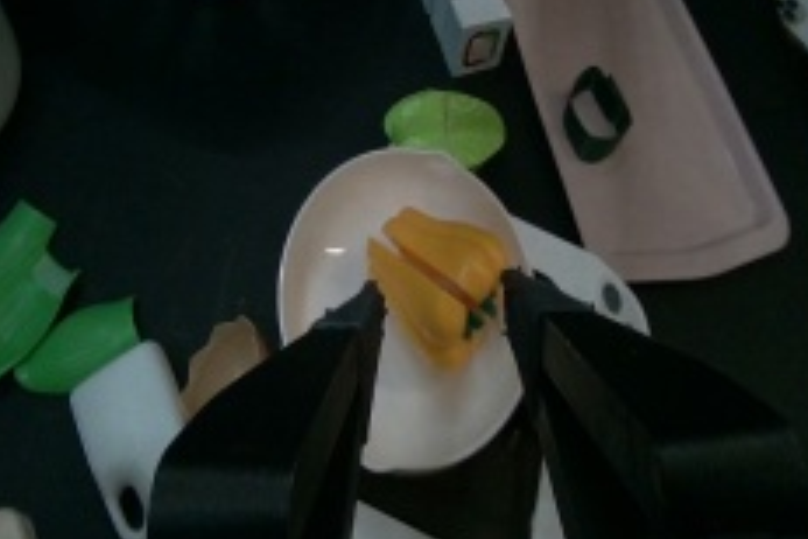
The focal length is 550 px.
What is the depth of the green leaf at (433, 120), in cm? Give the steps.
Actual size ≈ 7.1 cm
Opposite edges: (394, 108), (504, 143)
Apparent size = √((504 − 394)² + (143 − 108)²) = 115 px
Distance = focal length × actual size ÷ apparent size = 550 × 7.1 ÷ 115 = 34.0 cm
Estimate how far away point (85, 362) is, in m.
0.27
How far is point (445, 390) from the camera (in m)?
0.25
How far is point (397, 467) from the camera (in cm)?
23.0
